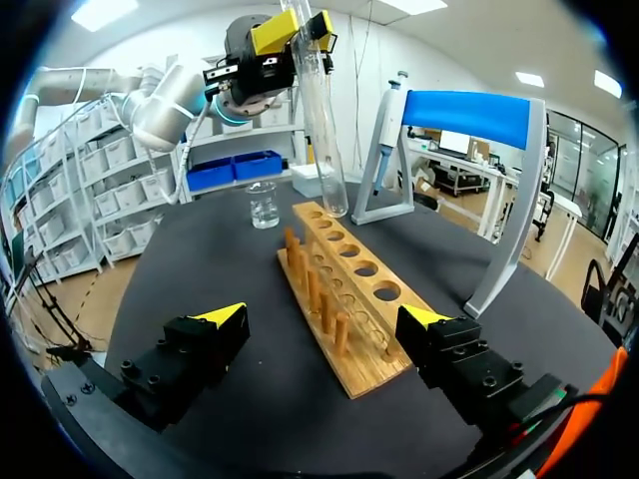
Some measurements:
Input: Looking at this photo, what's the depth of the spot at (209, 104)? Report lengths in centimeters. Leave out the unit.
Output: 22.0
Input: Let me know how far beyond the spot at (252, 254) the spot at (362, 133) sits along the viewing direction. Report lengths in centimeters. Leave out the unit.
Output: 215.1
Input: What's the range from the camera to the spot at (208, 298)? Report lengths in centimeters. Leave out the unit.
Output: 25.0
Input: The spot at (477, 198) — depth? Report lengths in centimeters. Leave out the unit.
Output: 278.2
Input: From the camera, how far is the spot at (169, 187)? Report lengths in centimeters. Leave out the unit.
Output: 145.6
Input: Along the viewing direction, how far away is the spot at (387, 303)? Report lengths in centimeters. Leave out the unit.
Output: 13.9
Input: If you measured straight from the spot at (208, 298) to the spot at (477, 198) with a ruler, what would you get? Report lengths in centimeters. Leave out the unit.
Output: 377.3
